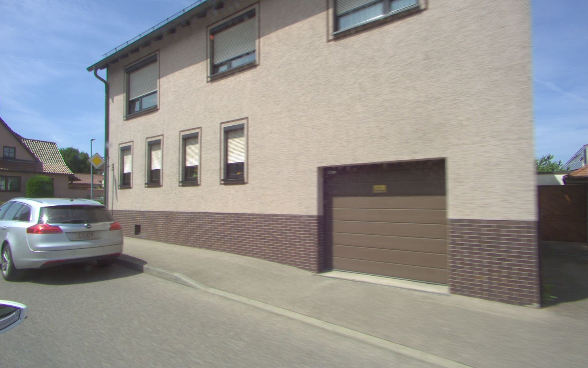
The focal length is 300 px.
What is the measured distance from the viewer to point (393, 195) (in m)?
5.76

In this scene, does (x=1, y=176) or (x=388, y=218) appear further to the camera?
(x=1, y=176)

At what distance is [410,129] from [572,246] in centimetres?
1119

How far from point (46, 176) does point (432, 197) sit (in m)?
33.2

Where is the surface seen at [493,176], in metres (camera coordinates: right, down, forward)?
(3.04, -0.19, 4.60)

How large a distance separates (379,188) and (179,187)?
5.91 m

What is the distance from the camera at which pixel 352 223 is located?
6.20 metres

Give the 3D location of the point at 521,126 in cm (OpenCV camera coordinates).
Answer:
(334, -89, 442)

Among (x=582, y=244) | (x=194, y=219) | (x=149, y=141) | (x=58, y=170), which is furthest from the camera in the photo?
(x=58, y=170)

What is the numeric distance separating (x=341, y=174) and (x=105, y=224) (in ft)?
15.8

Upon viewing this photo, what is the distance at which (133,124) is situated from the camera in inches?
415

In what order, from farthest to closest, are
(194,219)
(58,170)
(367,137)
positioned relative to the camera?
(58,170) → (194,219) → (367,137)

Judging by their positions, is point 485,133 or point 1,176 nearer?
point 485,133

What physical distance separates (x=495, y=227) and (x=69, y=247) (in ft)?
23.5

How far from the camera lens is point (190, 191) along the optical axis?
8.64m

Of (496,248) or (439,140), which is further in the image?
(439,140)

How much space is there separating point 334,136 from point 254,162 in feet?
7.25

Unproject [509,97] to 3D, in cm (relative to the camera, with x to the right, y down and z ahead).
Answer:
(324, -132, 452)

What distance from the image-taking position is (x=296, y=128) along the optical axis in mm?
6637

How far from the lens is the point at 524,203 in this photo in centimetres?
437

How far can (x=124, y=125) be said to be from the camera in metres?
10.9

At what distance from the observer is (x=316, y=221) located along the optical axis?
20.6ft

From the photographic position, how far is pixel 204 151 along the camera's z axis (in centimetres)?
836
